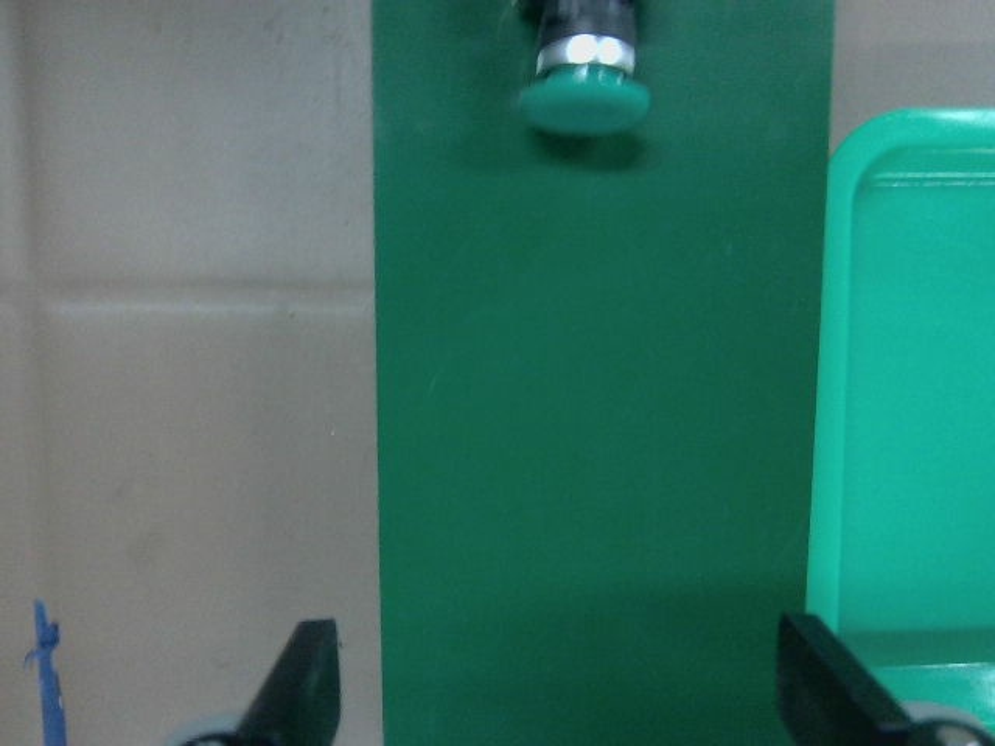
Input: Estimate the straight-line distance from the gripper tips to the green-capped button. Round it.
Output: 0.15 m
